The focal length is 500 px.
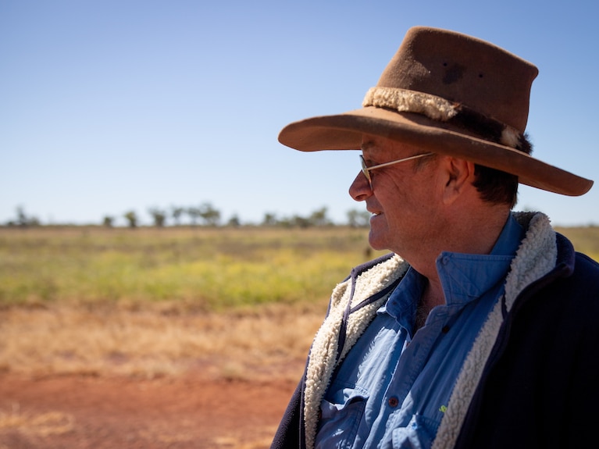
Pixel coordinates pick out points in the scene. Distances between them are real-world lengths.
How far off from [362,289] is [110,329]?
27.5 ft

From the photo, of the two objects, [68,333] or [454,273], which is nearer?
[454,273]

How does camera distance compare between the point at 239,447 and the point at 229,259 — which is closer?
the point at 239,447

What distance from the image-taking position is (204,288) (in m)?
14.4

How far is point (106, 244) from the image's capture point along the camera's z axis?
4439cm

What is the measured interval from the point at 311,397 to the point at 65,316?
10356 mm

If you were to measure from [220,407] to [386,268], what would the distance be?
427cm

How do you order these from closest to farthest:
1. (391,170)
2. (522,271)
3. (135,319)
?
(522,271)
(391,170)
(135,319)

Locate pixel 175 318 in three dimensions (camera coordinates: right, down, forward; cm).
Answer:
(-266, 203, 1079)

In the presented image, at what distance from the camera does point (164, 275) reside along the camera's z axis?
59.8 feet

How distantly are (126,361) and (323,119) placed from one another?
672 centimetres

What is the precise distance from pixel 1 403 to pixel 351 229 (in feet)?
245

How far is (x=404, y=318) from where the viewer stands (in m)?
1.76

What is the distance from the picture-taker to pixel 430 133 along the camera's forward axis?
1.48 metres

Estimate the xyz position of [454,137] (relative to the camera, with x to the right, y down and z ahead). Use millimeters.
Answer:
(448, -253, 1459)

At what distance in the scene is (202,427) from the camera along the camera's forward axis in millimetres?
5089

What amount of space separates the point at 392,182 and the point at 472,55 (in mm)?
469

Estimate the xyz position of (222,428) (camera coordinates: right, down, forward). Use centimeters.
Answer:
(-77, 206, 508)

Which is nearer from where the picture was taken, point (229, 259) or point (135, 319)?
point (135, 319)

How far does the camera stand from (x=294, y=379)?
6.59m

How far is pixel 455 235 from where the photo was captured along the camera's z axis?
1656mm

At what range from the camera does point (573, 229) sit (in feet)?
260

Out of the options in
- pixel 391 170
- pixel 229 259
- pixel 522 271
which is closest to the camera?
pixel 522 271
